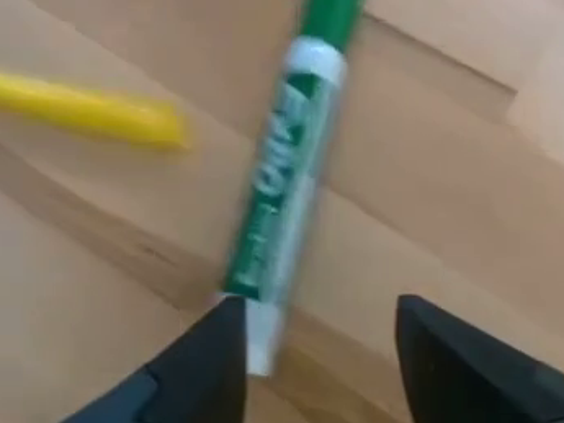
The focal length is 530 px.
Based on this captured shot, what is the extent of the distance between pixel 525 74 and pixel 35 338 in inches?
6.62

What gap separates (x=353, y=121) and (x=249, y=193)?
0.128 ft

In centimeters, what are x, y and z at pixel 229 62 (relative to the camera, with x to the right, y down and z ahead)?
(-1.7, -4.7, 17.1)

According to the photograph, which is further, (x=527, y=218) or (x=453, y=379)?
(x=527, y=218)

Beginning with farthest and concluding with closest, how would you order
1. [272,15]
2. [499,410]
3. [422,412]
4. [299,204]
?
[272,15] → [299,204] → [422,412] → [499,410]

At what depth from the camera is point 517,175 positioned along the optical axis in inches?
6.23

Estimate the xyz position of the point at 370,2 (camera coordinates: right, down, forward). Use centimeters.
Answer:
(2.8, -6.7, 17.3)

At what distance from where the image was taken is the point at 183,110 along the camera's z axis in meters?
0.17

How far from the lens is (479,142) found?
0.528 feet

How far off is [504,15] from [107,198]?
137mm

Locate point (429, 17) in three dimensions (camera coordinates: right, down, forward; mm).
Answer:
(47, -61, 171)

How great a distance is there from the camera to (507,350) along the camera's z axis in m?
0.08

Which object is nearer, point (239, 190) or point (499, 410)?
point (499, 410)

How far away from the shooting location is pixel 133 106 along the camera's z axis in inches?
6.34

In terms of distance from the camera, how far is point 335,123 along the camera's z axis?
16.5cm

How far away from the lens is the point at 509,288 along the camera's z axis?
0.496ft

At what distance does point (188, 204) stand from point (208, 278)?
0.076 ft

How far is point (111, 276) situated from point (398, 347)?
90mm

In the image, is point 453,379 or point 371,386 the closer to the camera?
point 453,379

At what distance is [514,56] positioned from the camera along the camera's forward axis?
0.17 m

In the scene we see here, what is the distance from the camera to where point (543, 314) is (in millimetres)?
149

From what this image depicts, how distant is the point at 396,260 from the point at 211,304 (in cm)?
5.5

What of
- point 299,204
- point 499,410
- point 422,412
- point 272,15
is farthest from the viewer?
point 272,15
